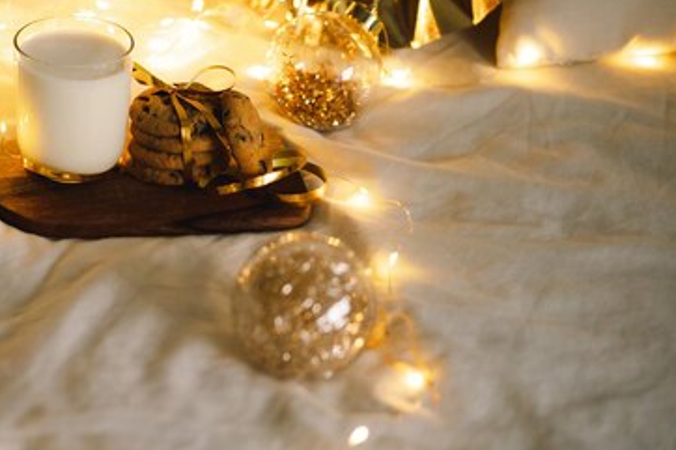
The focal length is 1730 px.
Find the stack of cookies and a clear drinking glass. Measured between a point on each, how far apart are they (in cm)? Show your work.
Stack of cookies: pixel (202, 142), depth ≈ 109.3 cm
Clear drinking glass: pixel (71, 96), depth ≈ 106.5 cm
Difference in the image plane ≈ 8.6 cm
Depth difference = 109.3 − 106.5 = 2.8 cm
Straight-line distance = √(difference in the image plane² + depth difference²) = √(8.6² + 2.8²) = 9.0 cm
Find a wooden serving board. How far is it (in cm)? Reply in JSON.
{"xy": [84, 202], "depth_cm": 108.6}
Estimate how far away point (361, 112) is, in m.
1.206
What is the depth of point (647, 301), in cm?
101.2
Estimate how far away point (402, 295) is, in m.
1.016
